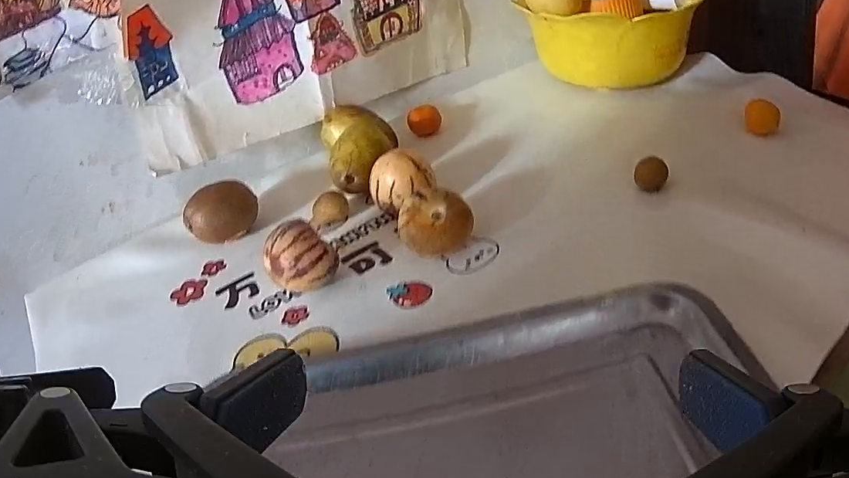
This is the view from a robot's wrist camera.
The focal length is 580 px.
Input: Imagine looking back at the camera from the far side of the scene. Would the striped yellow melon-like fruit at pixel (299, 260) be on your right or left compared to the small orange fruit at pixel (762, 116)?
Output: Right
Input: If the aim is to nudge the small brown fruit at pixel (221, 211) so it ends up further from the small orange fruit at pixel (762, 116), should the gripper contact the small brown fruit at pixel (221, 211) on its right or left side from the camera's perspective?
Output: Right
Input: Does the small brown fruit at pixel (221, 211) lie within pixel columns width / 2 to width?
Output: No
